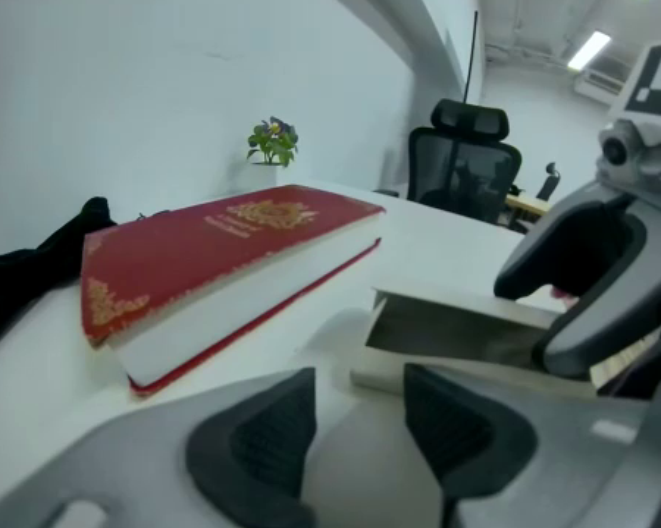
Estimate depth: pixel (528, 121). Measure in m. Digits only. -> 2.421
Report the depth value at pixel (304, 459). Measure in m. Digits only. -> 0.077
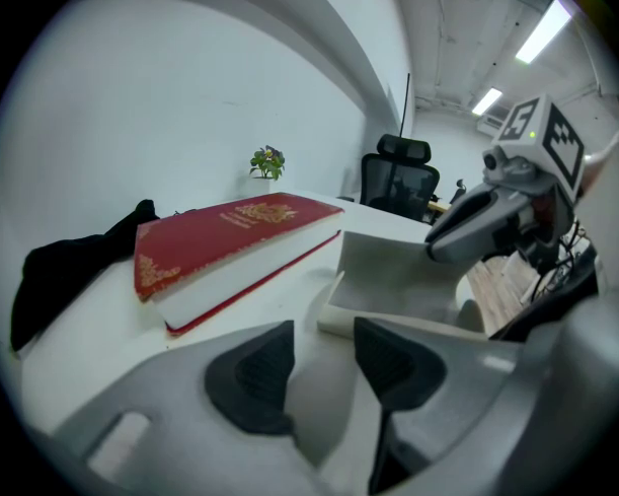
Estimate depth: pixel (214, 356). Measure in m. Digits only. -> 0.051
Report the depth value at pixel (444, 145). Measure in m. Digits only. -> 2.440
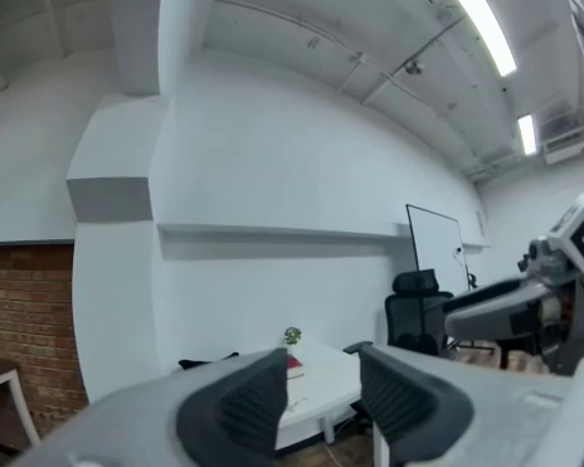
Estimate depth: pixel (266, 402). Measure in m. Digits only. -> 0.068
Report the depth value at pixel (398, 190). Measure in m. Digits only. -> 1.572
